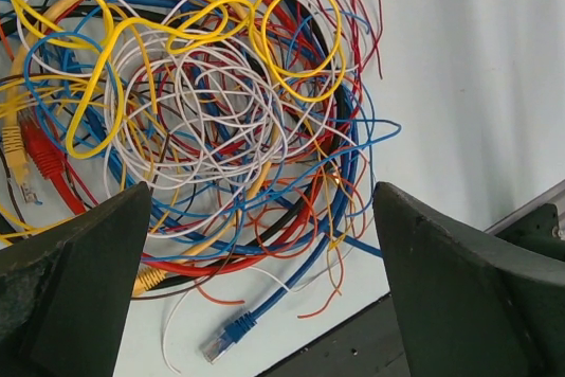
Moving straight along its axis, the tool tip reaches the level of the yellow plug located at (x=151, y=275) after 19 mm.
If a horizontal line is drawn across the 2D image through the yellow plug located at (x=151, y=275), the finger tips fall above it.
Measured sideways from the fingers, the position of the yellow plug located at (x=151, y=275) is 69 mm left.
